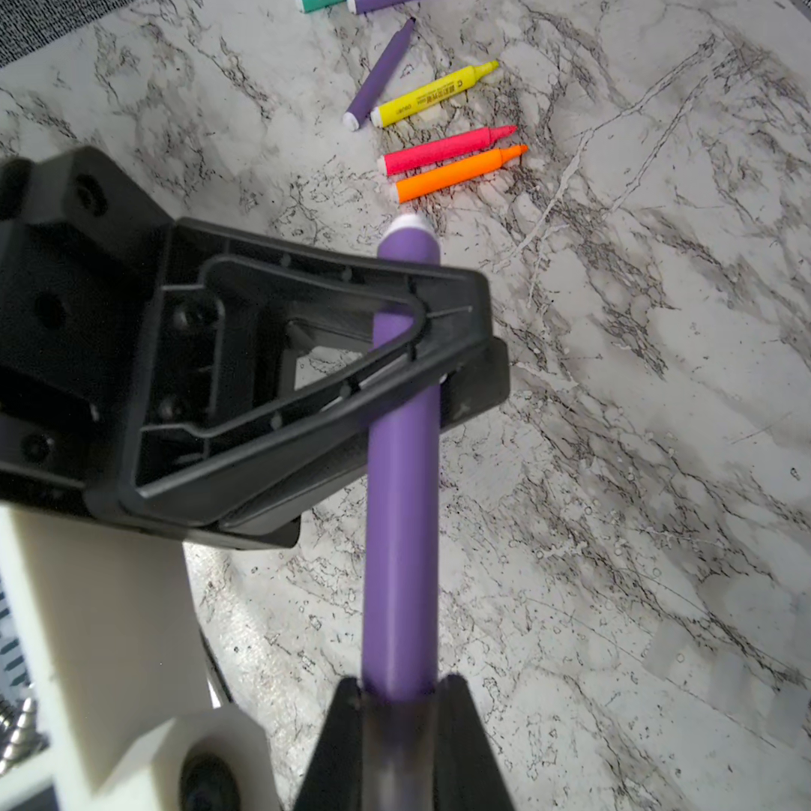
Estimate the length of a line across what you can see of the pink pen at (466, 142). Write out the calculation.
Physical span ≈ 12.2 cm
Endpoints: (380, 167), (516, 129)
Span in the image = √((516 − 380)² + (167 − 129)²) = 141 px
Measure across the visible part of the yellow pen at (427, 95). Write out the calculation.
Physical span ≈ 12.4 cm
Endpoints: (373, 120), (499, 64)
Span in the image = √((499 − 373)² + (120 − 64)²) = 138 px
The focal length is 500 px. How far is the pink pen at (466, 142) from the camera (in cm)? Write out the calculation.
Distance = focal length × physical span ÷ span in the image = 500 × 12.2 ÷ 141 = 43.3 cm
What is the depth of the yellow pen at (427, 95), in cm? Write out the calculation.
Distance = focal length × physical span ÷ span in the image = 500 × 12.4 ÷ 138 = 44.9 cm
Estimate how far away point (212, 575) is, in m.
0.36
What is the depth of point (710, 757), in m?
0.33
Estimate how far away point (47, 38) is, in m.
0.52
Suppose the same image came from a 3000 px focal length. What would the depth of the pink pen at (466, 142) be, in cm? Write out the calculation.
Distance = focal length × physical span ÷ span in the image = 3000 × 12.2 ÷ 141 = 259.6 cm
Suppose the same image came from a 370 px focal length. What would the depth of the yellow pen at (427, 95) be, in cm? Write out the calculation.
Distance = focal length × physical span ÷ span in the image = 370 × 12.4 ÷ 138 = 33.2 cm
